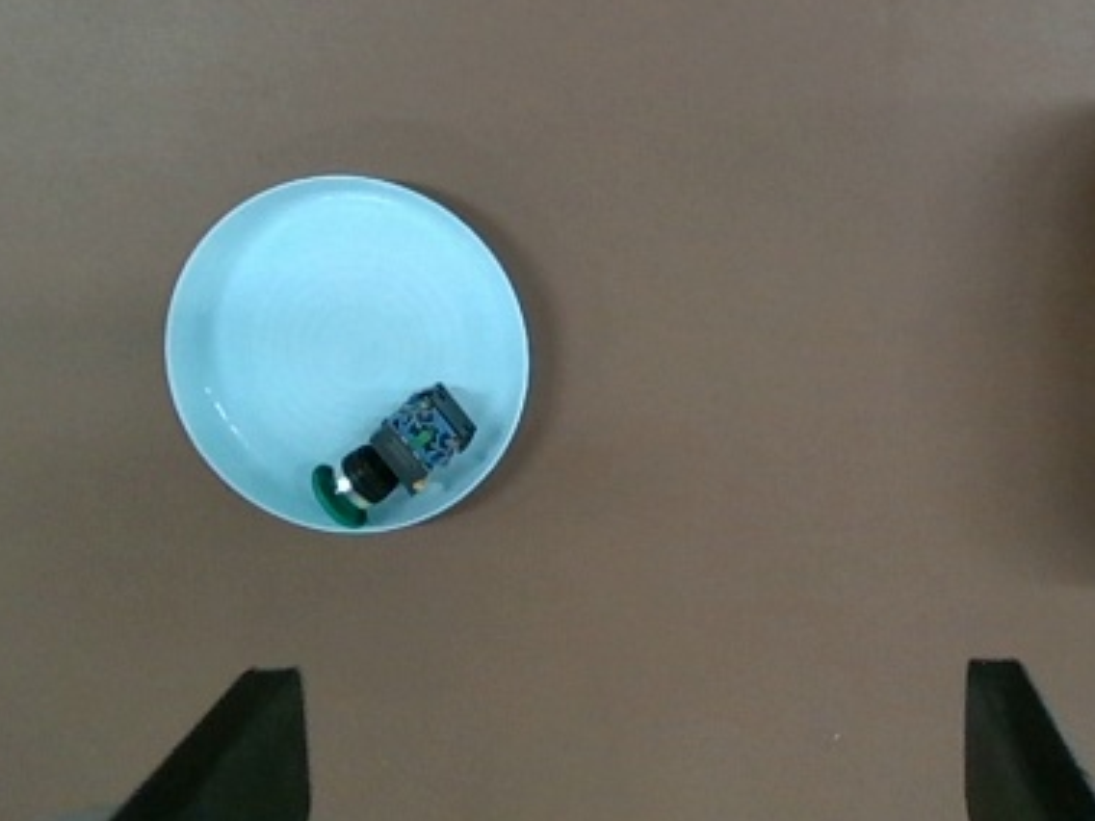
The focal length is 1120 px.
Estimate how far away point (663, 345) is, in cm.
58.4
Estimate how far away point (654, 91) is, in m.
0.568
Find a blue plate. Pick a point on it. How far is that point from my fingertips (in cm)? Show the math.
Where the fingertips would meet: pixel (643, 684), depth ≈ 16.4 cm
Blue plate: pixel (342, 293), depth ≈ 58.1 cm
Forward = object depth − fingertip depth = 58.1 − 16.4 = 41.7 cm
Right of the fingertips ≈ -18.3 cm
Down from the fingertips ≈ -4.6 cm
Straight-line distance = √(forward² + right² + down²) = √(41.7² + (-18.3)² + (-4.6)²) = 45.8 cm
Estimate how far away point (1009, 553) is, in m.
0.595
